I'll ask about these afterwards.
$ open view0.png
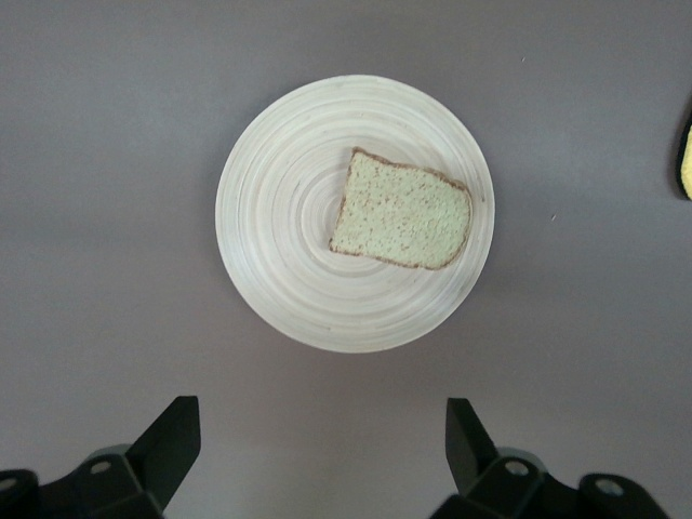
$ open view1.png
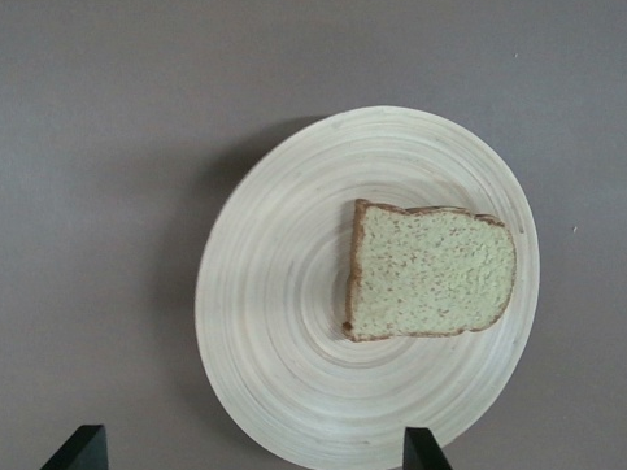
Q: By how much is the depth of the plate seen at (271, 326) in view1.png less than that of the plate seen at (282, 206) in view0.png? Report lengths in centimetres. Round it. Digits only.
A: 7
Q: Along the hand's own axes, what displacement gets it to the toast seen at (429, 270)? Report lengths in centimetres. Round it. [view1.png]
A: 13 right; 4 up; 26 forward
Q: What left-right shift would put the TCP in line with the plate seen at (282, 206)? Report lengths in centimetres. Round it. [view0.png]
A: 7 left
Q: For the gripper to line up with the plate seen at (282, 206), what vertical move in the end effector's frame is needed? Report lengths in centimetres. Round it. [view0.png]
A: 10 up
